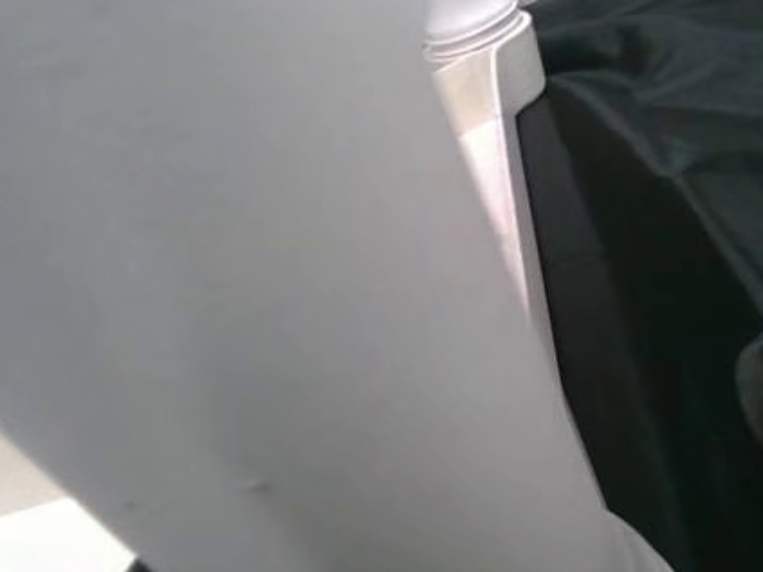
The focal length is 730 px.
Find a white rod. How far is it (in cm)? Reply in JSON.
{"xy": [201, 257], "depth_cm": 5.0}
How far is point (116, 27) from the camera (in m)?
0.042
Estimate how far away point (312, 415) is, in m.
0.055
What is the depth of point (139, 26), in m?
0.042
